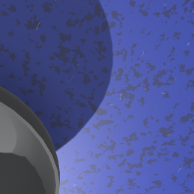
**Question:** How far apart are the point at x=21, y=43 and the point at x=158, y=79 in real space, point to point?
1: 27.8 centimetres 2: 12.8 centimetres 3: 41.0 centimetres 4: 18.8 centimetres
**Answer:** 2

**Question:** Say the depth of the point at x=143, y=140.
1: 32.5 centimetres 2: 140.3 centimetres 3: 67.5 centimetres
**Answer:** 1

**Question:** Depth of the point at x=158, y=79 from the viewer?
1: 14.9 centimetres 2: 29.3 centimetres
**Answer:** 2

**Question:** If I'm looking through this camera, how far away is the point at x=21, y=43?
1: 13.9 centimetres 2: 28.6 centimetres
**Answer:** 2

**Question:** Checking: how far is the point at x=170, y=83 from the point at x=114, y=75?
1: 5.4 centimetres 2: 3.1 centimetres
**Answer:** 1

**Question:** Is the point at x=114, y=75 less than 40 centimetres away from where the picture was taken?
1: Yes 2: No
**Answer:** 1

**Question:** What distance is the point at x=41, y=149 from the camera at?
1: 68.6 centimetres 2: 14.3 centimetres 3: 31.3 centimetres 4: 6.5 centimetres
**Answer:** 3

